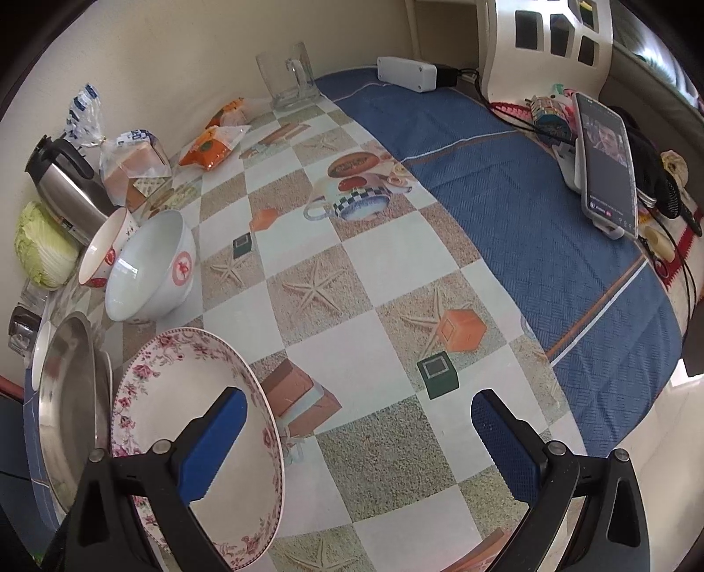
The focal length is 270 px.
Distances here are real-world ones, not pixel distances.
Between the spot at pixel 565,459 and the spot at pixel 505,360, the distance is 0.101 m.
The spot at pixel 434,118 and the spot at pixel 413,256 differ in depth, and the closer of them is the spot at pixel 413,256.
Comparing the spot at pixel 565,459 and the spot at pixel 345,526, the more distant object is the spot at pixel 345,526.
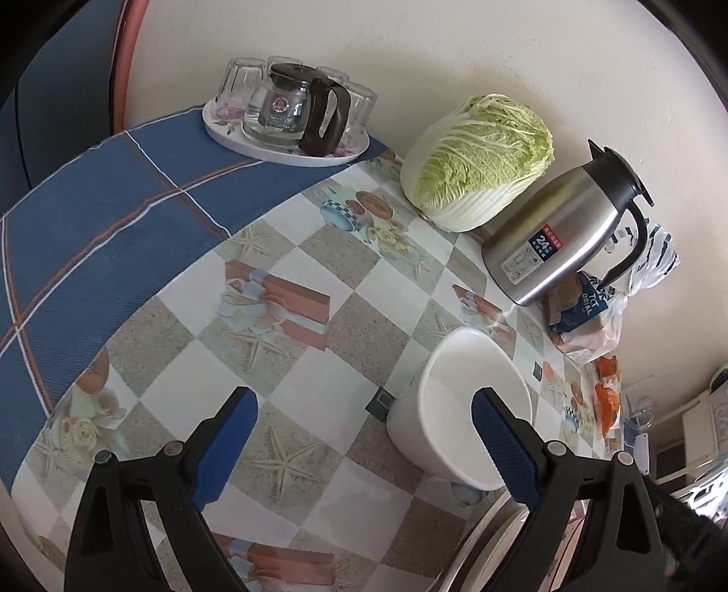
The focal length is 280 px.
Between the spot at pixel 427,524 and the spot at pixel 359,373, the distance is 0.138 m.
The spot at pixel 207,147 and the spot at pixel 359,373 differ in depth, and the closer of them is the spot at pixel 359,373.
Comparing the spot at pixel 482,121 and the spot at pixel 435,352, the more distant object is the spot at pixel 482,121.
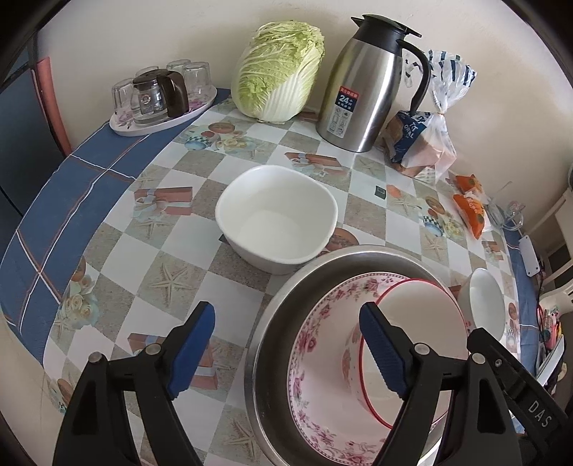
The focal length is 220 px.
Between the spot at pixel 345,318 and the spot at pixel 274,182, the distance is 0.162 m.
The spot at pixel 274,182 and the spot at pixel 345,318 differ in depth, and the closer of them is the spot at pixel 345,318.
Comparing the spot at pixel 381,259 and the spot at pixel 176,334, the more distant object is the spot at pixel 381,259.
